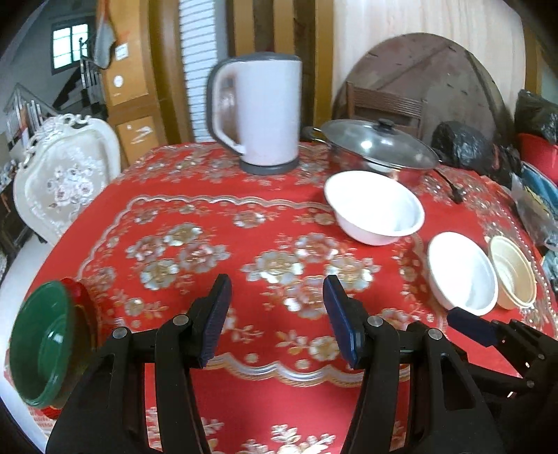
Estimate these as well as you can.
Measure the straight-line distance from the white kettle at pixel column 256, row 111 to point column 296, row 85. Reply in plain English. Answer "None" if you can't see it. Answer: They're about 9.2 cm apart.
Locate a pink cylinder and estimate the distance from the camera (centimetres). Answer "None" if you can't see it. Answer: None
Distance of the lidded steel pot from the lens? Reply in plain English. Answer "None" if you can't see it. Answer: 45.2 cm from the camera.
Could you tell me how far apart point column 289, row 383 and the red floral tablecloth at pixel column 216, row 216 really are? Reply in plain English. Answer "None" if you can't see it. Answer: Looks like 26.4 cm.
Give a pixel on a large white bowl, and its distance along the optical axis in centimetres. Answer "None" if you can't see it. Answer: column 375, row 211, 32.8 cm
